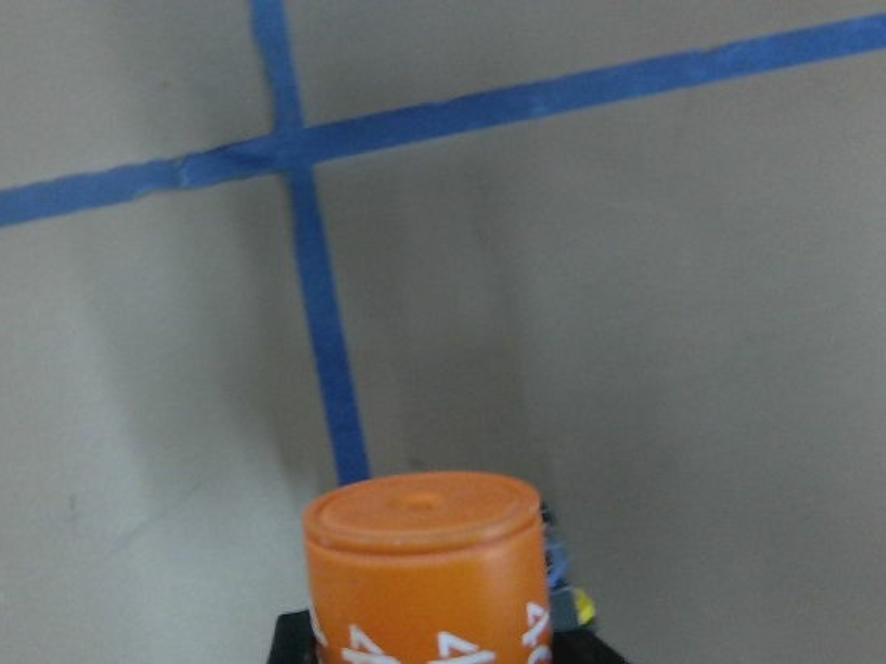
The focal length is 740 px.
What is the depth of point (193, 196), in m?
0.21
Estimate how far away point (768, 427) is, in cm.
22.5
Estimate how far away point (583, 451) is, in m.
0.22
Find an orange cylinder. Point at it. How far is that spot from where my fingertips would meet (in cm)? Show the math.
Where the fingertips would meet: at (436, 654), depth ≈ 16.0 cm
Orange cylinder: at (432, 626), depth ≈ 12.4 cm
Ahead = object depth − fingertip depth = 12.4 − 16.0 = -3.6 cm
Right of the fingertips ≈ -0.3 cm
Down from the fingertips ≈ -1.8 cm
Straight-line distance = √(ahead² + right² + down²) = √((-3.6)² + (-0.3)² + (-1.8)²) = 4.0 cm
